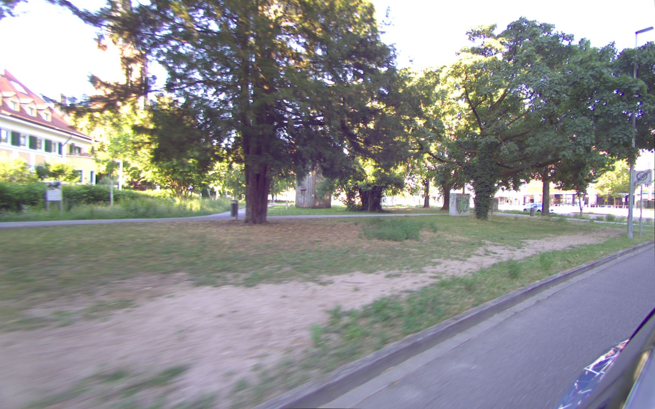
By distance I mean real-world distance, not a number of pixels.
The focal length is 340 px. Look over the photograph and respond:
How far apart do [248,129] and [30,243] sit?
6.44 metres

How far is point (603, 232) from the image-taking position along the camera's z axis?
1569 centimetres

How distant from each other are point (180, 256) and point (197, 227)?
465cm

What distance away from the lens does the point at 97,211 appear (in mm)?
15730

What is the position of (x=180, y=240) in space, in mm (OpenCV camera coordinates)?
(-3512, 950, 8320)

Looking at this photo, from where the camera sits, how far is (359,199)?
3217 centimetres

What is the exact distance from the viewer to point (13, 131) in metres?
32.7

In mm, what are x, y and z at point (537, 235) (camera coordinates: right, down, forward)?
(8676, 1343, 13739)

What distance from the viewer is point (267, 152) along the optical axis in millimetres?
11104

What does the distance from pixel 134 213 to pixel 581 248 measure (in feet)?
59.7

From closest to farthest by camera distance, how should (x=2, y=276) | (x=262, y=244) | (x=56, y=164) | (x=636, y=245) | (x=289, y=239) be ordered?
1. (x=2, y=276)
2. (x=262, y=244)
3. (x=289, y=239)
4. (x=636, y=245)
5. (x=56, y=164)

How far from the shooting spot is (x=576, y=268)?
7054 millimetres

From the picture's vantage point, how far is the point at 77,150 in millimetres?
42896

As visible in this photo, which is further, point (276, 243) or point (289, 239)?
point (289, 239)

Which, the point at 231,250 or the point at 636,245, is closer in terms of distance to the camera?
the point at 231,250

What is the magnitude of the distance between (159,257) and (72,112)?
5.61m

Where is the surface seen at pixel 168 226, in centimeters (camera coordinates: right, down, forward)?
(-542, 87, 1187)

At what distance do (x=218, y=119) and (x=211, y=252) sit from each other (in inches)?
132

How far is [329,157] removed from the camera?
32.4 feet

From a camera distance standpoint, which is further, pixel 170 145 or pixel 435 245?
pixel 435 245

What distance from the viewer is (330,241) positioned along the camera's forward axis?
9371 millimetres

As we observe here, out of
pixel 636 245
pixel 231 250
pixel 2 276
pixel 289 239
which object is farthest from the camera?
pixel 636 245

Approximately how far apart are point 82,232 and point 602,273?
13167mm
